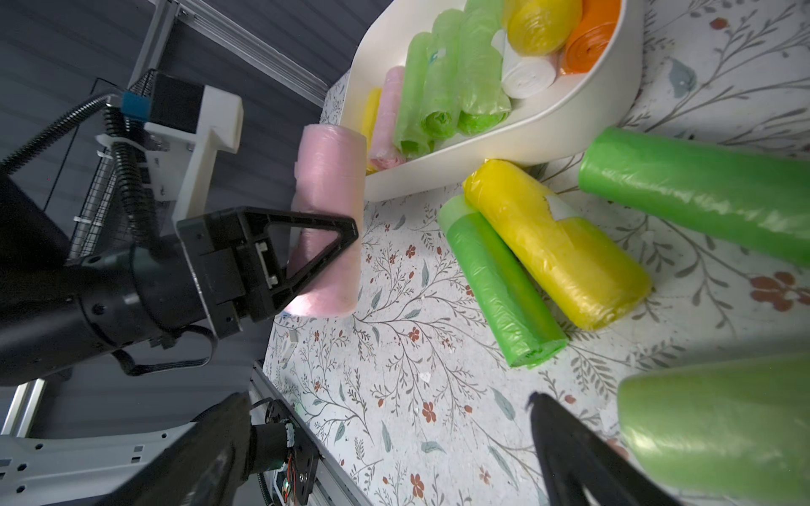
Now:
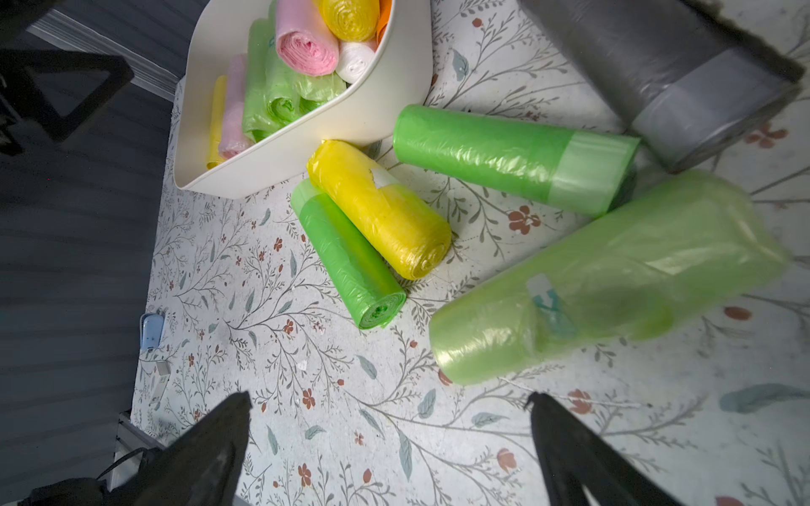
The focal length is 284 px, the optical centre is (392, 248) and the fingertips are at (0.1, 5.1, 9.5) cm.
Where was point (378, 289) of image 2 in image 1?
[540, 330]
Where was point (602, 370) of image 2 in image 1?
out of view
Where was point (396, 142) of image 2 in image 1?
[585, 169]
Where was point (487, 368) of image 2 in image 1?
[722, 483]
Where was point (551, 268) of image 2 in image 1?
out of view
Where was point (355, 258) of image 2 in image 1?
[512, 289]
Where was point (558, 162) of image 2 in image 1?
out of view
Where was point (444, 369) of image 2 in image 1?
[637, 455]
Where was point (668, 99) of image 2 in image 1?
out of view
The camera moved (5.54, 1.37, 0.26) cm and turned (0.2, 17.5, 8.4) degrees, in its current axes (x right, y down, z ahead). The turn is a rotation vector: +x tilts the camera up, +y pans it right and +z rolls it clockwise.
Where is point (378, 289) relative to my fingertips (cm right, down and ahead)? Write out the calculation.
In image 1: (540, 330)
Lens distortion: small
Without the rotation = (540, 330) rotated by (-0.2, -17.5, -8.4) degrees = (452, 308)
Shift in x = 452 - 378 = 74 px
Pixels from centre = 452 - 392 = 60 px
Depth = (focal length * move right - pixels from centre * move ahead) / shift = (284 * 5.54 - 60 * 0.26) / 74 = (1573.36 - 15.6) / 74 = 1557.76 / 74 = 21.1 cm
Right of the camera ~ -1.0 cm
Down from the camera ~ 2.8 cm
From the fingertips = (right, down, depth) - fingertips = (-1.0, 2.8, 21.1) - (0.1, 5.1, 9.5) = (-1.1, -2.3, 11.6) cm
Between the fingers? no
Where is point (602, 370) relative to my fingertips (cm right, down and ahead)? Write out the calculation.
In image 1: out of view, so can't triangulate
Depth by eye ~ 15.8 cm
Right of the camera ~ 11.7 cm
Down from the camera ~ 6.3 cm
From the fingertips = (right, down, depth) - fingertips = (11.7, 6.3, 15.8) - (0.1, 5.1, 9.5) = (11.6, 1.2, 6.3) cm
Between the fingers? no
